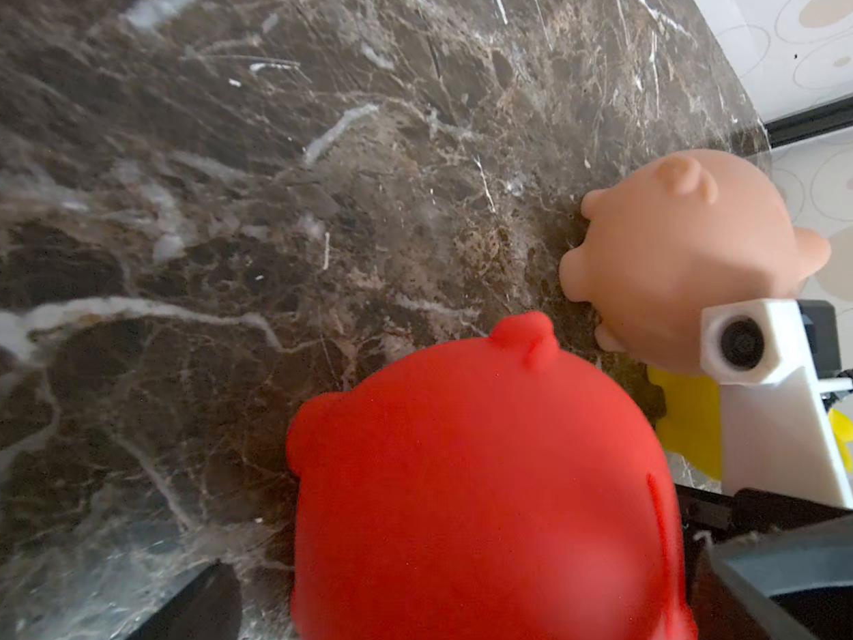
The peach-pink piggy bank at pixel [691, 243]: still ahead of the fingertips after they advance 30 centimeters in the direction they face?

No

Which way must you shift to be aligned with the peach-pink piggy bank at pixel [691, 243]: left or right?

Right

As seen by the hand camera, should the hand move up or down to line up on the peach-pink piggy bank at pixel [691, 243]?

Up

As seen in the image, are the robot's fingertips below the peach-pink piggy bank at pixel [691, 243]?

Yes

